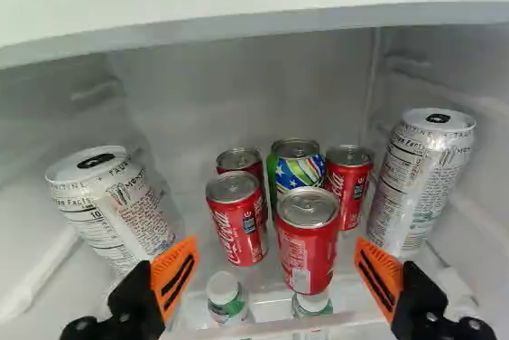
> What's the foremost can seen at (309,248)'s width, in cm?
Roughly 5.1 centimeters.
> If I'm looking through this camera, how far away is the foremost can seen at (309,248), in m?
Roughly 0.181 meters.
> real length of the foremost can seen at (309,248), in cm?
Roughly 11.2 centimeters.
